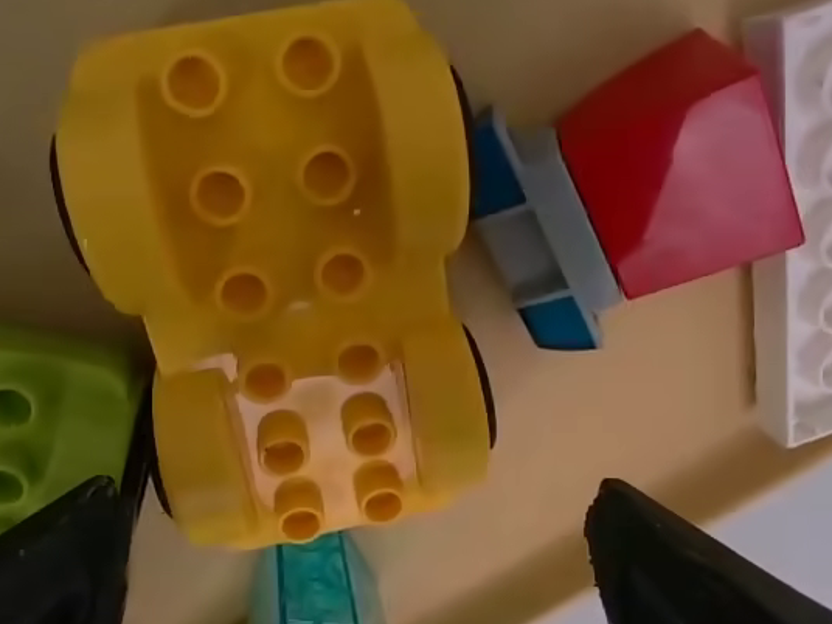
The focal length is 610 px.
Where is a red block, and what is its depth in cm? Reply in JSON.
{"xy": [671, 148], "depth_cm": 9.7}
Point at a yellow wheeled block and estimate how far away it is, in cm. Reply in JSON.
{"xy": [264, 168], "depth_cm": 9.0}
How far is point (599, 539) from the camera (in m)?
0.09
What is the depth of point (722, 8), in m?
0.11
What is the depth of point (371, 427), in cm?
11.0
